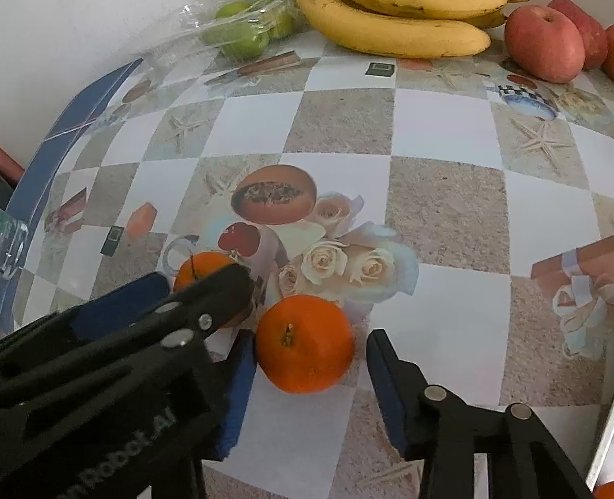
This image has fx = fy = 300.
Weighing the spot at <290, 202> against the spot at <273, 110> for camera distance, the nearer is the spot at <290, 202>.
Along the camera's viewing axis, the spot at <455, 306> is 0.12 metres out.
A string stretched from the spot at <257, 173> to the spot at <290, 202> would measure 0.03 metres.
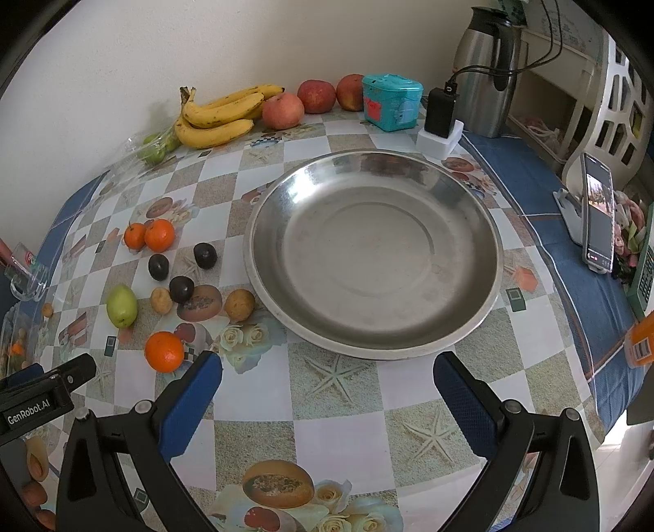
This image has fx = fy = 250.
Weighing the spot at <210, 325> against the spot at <438, 173> for camera distance, the nearer is the spot at <210, 325>.
Along the camera's viewing axis, the spot at <518, 155> is 0.32 metres out.
A string stretched from the spot at <438, 173> to the spot at <504, 429> would measure 0.26 metres.
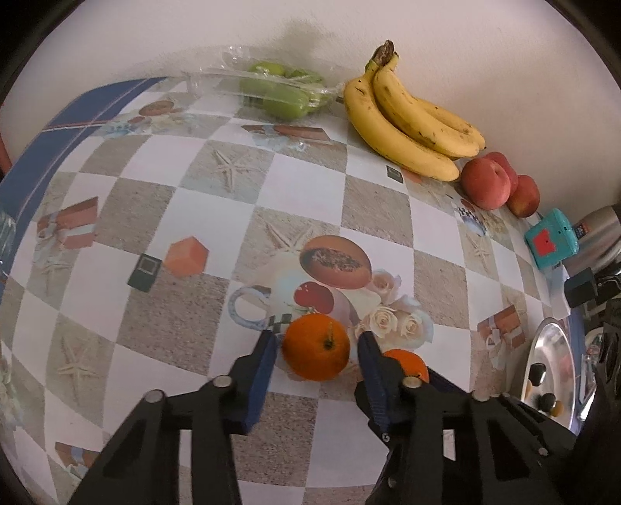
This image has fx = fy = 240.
Weighing the spot at <425, 385> against the spot at <322, 373> for camera distance, the nearer is the spot at <425, 385>.
Along the camera's viewing axis, the spot at <337, 309> is 0.16 metres out.
A string stretched from the spot at <322, 373> to the spot at <460, 346> would measure 0.13 metres.
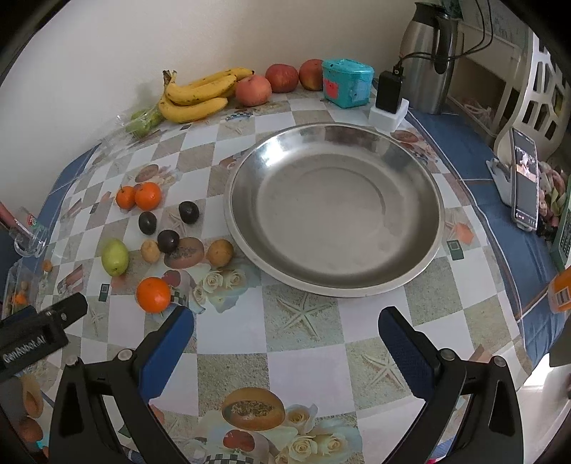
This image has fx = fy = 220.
Weighing the spot at <409, 261> against the spot at <407, 198> for camera distance, the nearer is the spot at <409, 261>.
Along the camera's viewing axis, the spot at <160, 399> is 0.15 metres out.
A string stretched from the spot at <172, 109> to the spot at <244, 285> would measure 0.42 metres.
